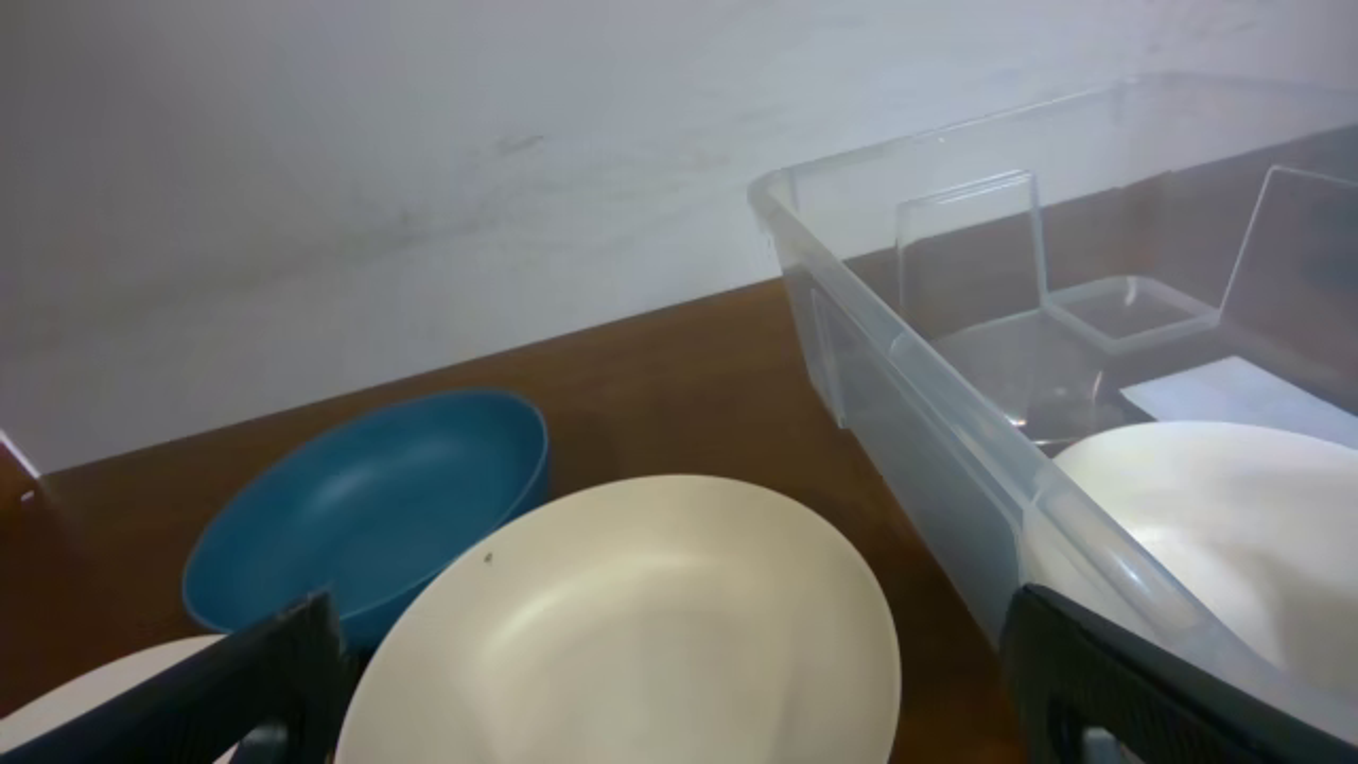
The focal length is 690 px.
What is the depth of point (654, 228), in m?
0.589
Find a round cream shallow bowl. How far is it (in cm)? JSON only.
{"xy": [658, 629], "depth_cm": 31.3}
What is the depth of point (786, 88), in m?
0.552
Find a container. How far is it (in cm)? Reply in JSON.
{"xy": [1068, 247], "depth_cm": 46.3}
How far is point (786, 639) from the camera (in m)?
0.284
